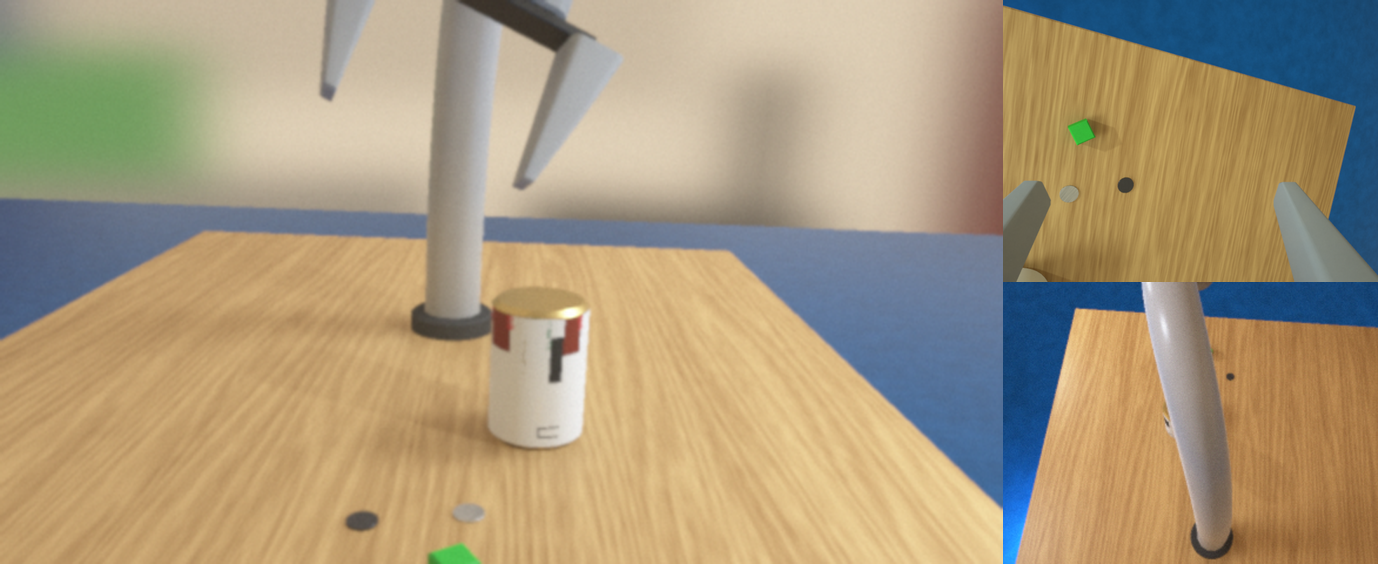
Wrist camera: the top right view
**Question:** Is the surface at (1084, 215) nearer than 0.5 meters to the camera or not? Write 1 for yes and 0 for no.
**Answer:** 1

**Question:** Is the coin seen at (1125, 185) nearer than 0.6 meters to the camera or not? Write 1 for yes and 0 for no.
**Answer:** 1

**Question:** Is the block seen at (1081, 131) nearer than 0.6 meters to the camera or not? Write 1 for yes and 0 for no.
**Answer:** 1

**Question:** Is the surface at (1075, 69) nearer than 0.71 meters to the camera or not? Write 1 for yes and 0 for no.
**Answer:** 1

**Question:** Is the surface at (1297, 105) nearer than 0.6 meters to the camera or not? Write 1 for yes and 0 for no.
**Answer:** 1

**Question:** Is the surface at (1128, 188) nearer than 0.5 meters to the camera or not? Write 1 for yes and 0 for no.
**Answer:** 1

